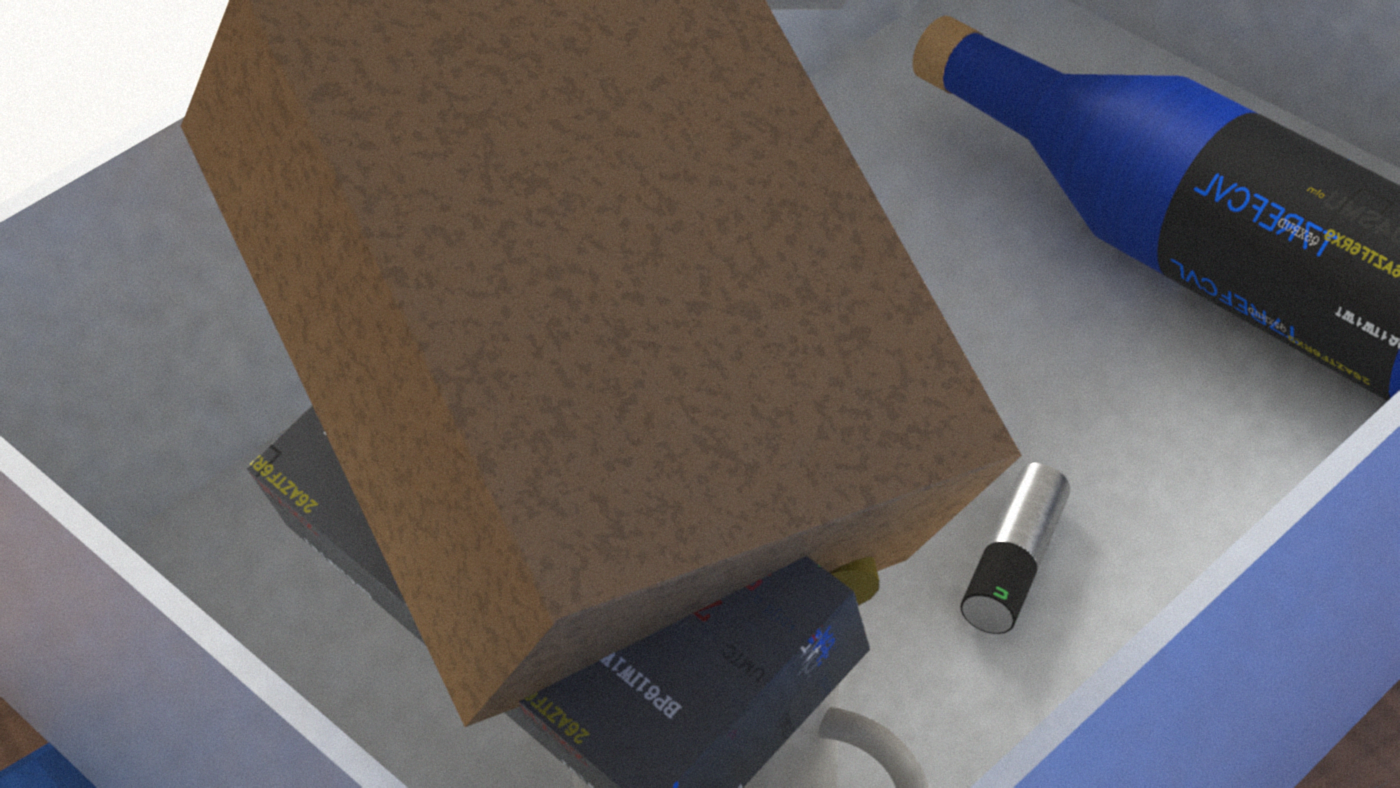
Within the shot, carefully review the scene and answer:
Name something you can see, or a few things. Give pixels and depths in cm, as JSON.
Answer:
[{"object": "box", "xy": [584, 311], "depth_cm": 68.6}]

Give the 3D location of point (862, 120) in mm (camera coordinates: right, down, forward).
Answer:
(74, -124, 1109)

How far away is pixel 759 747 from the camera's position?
27.87 inches

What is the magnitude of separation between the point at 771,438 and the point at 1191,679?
5.58 inches

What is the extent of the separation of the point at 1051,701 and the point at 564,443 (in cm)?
28.2

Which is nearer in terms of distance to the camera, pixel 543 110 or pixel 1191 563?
pixel 543 110

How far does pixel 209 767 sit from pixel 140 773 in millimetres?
73

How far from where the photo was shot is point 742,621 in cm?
70.1

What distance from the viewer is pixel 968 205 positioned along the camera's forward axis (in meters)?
1.065

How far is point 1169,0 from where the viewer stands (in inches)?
44.12

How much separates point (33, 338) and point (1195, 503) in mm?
435

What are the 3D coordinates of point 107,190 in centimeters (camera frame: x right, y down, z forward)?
(-20.5, -7.0, 84.7)

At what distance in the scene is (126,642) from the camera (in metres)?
0.738

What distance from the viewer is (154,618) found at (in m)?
0.704

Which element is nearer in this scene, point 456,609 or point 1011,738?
point 456,609

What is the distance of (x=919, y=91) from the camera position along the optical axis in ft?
3.683

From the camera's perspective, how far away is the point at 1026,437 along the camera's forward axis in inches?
38.01

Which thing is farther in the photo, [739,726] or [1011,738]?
[1011,738]
